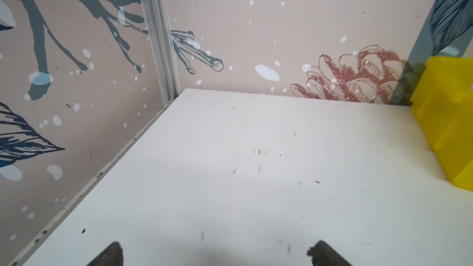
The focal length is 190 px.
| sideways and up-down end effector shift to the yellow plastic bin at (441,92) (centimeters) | right 35.9 and up 1.1 |
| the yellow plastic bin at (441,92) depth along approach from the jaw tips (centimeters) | 24.5 |
